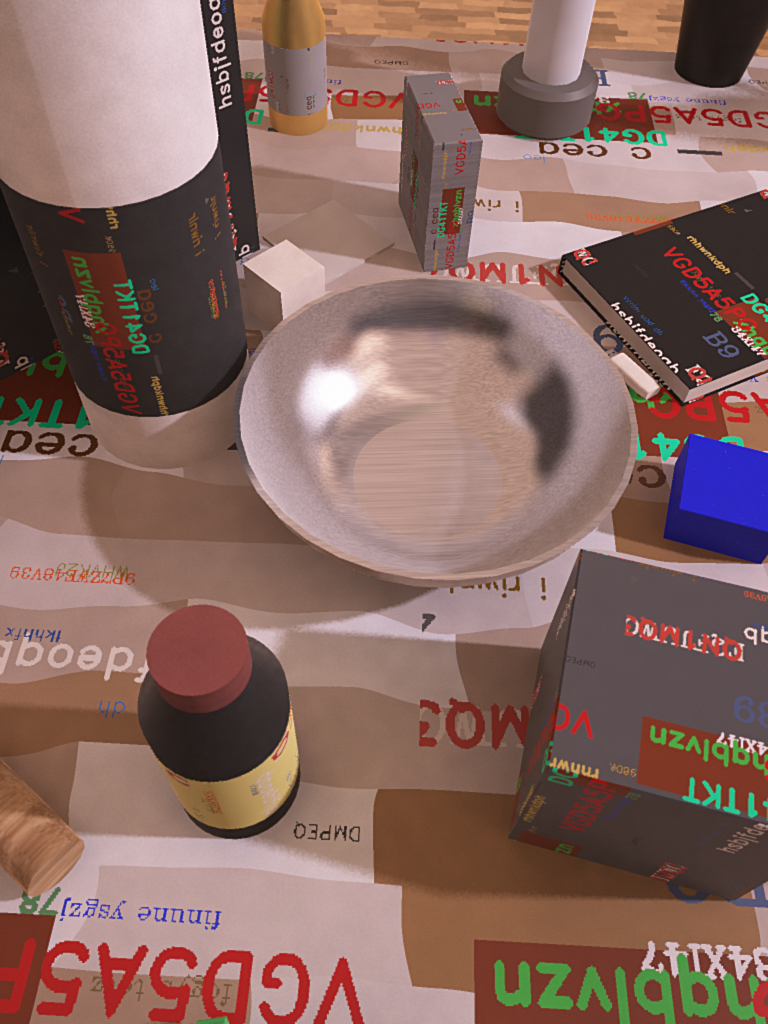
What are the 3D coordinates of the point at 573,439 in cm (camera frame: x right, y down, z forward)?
(9.5, -3.6, 43.0)

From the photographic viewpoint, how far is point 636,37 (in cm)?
196.0

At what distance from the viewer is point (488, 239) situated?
558 millimetres

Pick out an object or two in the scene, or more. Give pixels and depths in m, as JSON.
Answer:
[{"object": "plug", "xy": [634, 375], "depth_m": 0.481}]

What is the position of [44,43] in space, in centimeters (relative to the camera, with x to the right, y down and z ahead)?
(-10.6, -14.6, 26.8)

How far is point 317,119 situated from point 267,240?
0.13 m

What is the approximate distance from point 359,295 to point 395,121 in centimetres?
26.0

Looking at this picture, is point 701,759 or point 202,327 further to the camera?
point 202,327

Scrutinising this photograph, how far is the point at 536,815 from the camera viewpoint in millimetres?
310

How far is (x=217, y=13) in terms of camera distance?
42.2 cm

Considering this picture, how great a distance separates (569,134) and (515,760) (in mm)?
467

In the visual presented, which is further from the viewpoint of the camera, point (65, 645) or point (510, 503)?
point (510, 503)

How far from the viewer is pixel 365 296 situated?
0.45 meters

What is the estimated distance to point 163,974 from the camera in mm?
310

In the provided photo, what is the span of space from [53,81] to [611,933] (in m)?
0.36

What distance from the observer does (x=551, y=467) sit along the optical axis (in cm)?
43.2

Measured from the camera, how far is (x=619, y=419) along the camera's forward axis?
1.328ft

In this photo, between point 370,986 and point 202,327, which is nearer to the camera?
point 370,986
